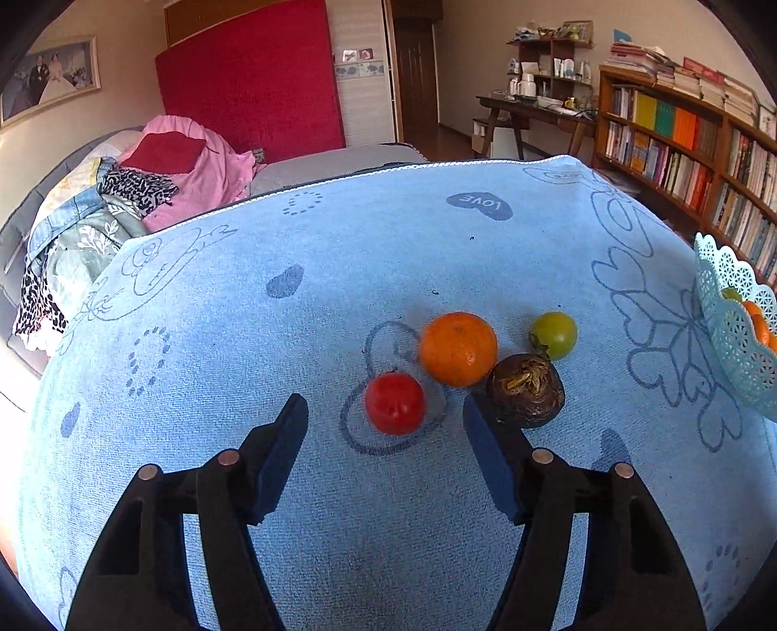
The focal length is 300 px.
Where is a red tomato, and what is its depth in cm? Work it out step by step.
Pixel: (395, 403)
Endpoints: (390, 372), (398, 435)
Size in the image = √((398 − 390)² + (435 − 372)²) = 64 px
Physical size ≈ 2.9 cm
Depth = focal length × physical size ÷ size in the image = 300 × 2.9 ÷ 64 = 13.6 cm
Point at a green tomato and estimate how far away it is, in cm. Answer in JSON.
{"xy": [555, 335], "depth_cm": 14.4}
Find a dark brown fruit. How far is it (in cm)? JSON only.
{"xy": [527, 391], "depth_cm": 12.2}
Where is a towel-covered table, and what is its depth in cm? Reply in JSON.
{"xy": [340, 243], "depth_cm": 25.5}
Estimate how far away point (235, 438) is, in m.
0.136
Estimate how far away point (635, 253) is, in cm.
21.7
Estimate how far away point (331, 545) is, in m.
0.100
